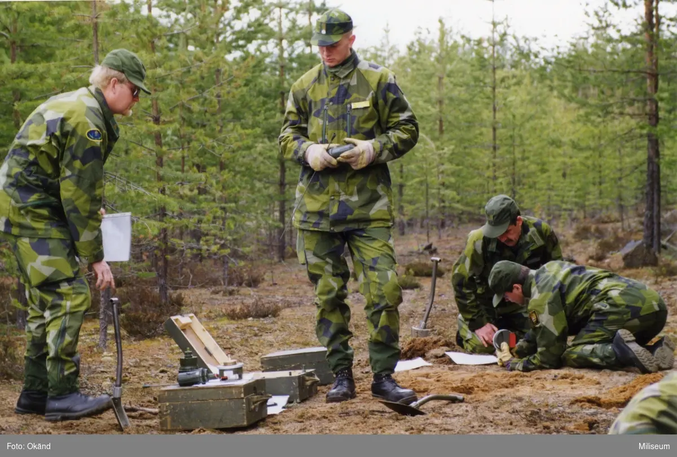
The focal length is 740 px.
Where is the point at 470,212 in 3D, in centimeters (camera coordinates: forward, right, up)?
(3250, 580, 72)

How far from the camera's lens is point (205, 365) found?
17.2 ft

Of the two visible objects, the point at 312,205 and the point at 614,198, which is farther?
the point at 614,198

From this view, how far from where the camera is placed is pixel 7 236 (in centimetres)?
431

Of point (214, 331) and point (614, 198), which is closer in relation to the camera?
point (214, 331)

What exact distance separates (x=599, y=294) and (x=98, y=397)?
3.73 m

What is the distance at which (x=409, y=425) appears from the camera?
3.95m

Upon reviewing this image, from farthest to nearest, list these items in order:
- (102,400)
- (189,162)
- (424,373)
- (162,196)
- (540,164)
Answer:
1. (540,164)
2. (189,162)
3. (162,196)
4. (424,373)
5. (102,400)

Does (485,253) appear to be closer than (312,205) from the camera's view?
No

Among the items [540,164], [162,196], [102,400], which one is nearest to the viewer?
[102,400]

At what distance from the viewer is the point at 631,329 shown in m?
5.64

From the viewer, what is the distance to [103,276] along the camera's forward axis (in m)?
4.36

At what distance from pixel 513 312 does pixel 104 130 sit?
4289mm

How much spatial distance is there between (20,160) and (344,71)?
6.73ft

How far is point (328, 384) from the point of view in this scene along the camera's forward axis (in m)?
5.61

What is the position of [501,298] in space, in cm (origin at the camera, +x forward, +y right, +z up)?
(629, 138, -60)

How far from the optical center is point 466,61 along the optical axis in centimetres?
2664

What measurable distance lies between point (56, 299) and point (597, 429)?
3052 mm

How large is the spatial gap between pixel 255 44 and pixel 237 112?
7.73 ft

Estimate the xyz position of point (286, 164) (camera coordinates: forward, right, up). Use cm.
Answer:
(1986, -138, 172)

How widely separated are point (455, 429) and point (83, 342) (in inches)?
224

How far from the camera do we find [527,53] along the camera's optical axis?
17.3 m

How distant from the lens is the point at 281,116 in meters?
19.6
